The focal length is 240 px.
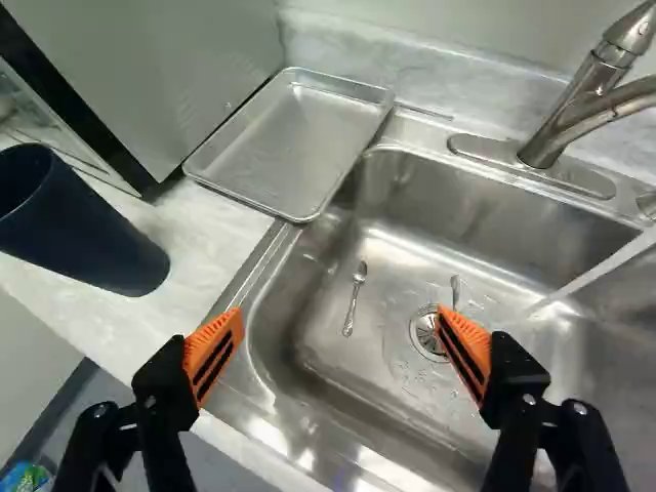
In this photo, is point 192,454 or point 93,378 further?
point 93,378

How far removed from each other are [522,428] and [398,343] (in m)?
0.408

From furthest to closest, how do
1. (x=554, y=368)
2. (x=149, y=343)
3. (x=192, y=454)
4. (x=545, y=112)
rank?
(x=192, y=454) > (x=554, y=368) > (x=545, y=112) > (x=149, y=343)

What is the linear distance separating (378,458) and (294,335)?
25.0 cm

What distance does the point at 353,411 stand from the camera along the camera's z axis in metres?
0.418

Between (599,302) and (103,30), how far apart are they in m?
0.797

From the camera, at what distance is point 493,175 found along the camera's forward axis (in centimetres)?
38.9

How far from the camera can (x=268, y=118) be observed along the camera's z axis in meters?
0.453

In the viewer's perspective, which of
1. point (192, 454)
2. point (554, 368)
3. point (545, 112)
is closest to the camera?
point (545, 112)

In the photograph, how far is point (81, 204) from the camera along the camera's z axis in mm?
200

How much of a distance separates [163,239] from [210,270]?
3.61 inches

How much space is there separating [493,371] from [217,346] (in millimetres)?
149

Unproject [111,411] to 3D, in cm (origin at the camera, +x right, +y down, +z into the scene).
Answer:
(-9.9, 6.7, 10.3)

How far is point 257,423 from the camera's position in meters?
0.244

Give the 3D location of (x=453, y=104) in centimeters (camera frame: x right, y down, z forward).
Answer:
(20.9, -27.5, 43.7)

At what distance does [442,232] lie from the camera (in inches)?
20.07

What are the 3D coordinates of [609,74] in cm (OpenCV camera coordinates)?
(30.0, -20.1, 25.3)

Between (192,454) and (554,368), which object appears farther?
(192,454)

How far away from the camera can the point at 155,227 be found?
349mm

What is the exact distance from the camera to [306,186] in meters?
0.372

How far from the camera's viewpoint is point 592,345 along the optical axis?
42.9 cm

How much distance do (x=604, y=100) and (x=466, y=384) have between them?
0.342 metres

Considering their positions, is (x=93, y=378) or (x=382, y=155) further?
(x=93, y=378)
